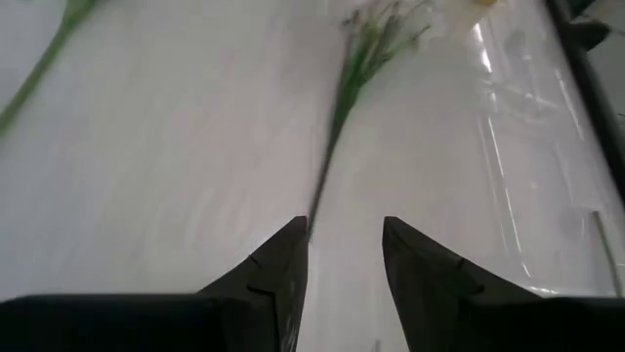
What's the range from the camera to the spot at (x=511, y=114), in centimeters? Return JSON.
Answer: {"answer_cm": 36.6}
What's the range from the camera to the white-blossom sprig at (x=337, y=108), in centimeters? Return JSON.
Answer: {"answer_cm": 27.1}
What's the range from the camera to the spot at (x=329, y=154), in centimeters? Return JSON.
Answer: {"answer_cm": 24.9}
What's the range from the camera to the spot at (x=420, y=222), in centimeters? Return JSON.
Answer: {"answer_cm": 25.4}
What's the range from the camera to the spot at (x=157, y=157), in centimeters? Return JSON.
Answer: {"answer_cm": 20.1}
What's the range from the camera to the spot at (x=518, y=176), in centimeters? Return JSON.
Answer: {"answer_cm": 32.3}
